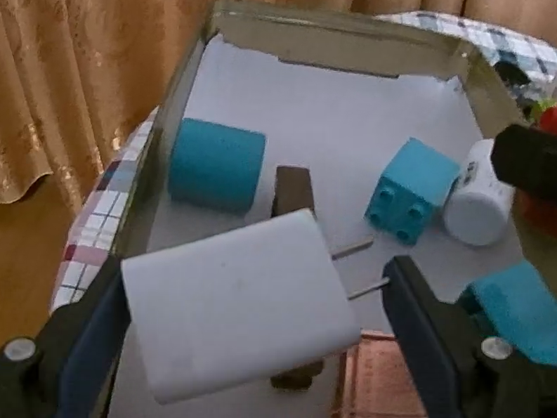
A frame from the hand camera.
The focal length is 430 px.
Switching this landscape shot to portrait by rotating it 90 degrees to the left, is the white bottle near (477, 199) above or below the small dark block near (295, 192)?
Above.

After applying np.flipud to the image, which would appear higher, the small dark block near (295, 192) or the white plug-in charger?
The white plug-in charger.

Trimming the image upward from its lower edge, which of the white plug-in charger or the teal square brick near (411, 184) is the first to be trimmed off?
The white plug-in charger.

Shove the white plug-in charger toward the white bottle near (477, 199): does it go right or left in this picture?
Right.

